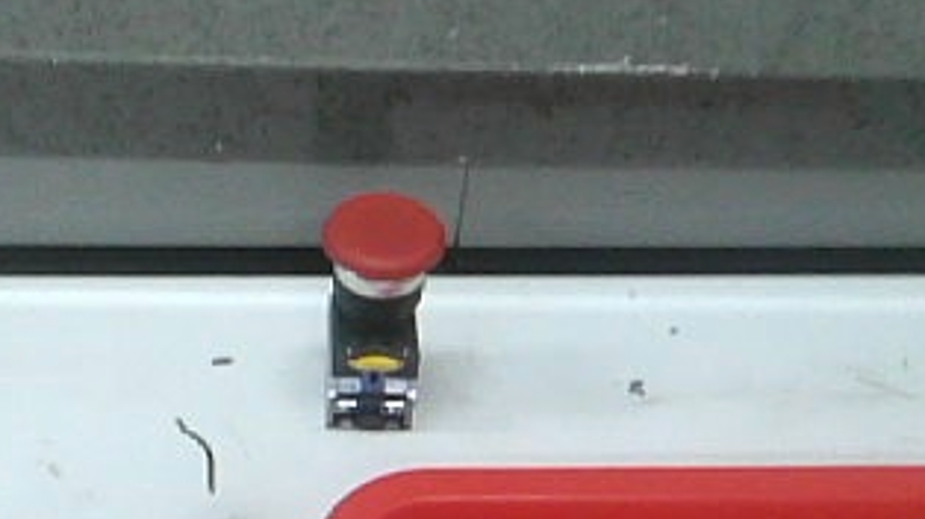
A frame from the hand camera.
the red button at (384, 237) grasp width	3.8 cm
